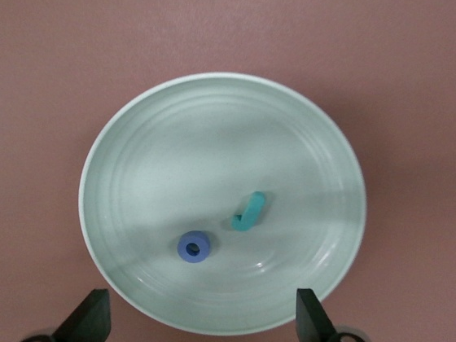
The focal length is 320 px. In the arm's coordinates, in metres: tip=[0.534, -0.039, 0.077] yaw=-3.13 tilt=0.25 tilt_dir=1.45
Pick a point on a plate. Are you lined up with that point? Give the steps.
Plate: pixel (177, 164)
Going straight down, the gripper lands at: (213, 222)
Error right in the image ≈ -0.025 m
Error up in the image ≈ 0.045 m
Image right, in the arm's axes = (cos(yaw), sin(yaw)) = (cos(-3.13), sin(-3.13)) = (-1.000, -0.012)
Image up, in the arm's axes = (-sin(yaw), cos(yaw)) = (0.012, -1.000)
Move = error right · image right + error up · image up = -0.025 · (-1.000, -0.012) + 0.045 · (0.012, -1.000) = (0.026, -0.045) m
Target = tip + move = (0.534, -0.039) + (0.026, -0.045) = (0.560, -0.084) m
Distance to move = √(0.026² + (-0.045)²) = 0.052 m
Lined up (within 0.02 m)? 0.052 ≥ 0.02, so no
